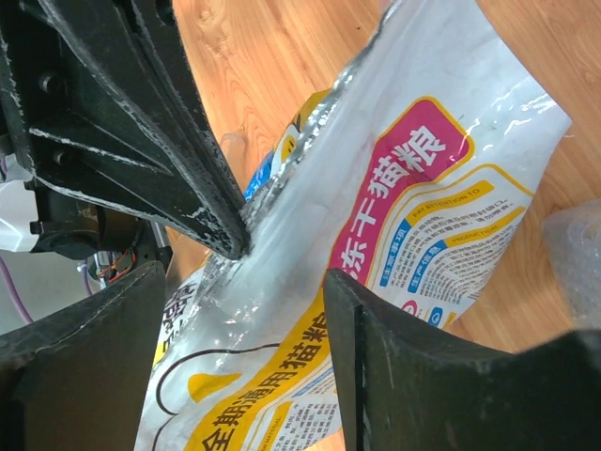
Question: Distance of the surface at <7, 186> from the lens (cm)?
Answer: 37.4 cm

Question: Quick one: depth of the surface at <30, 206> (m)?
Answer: 0.382 m

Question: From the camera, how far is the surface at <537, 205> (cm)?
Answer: 34.9 cm

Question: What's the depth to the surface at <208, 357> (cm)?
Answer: 15.0 cm

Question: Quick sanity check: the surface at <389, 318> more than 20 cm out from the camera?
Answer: no

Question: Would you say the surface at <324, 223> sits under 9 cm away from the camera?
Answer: no

